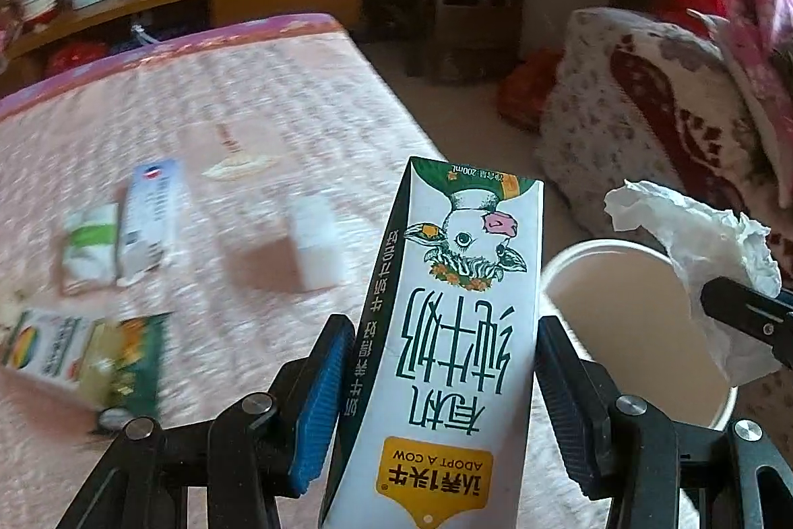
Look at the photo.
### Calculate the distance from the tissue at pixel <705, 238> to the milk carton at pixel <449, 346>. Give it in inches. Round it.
5

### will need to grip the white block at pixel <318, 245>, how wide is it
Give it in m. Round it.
0.03

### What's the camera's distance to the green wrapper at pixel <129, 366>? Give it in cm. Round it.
18

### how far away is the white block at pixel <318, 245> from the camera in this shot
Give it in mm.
240

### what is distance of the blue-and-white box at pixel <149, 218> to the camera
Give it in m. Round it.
0.26

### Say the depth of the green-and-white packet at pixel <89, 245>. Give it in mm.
226

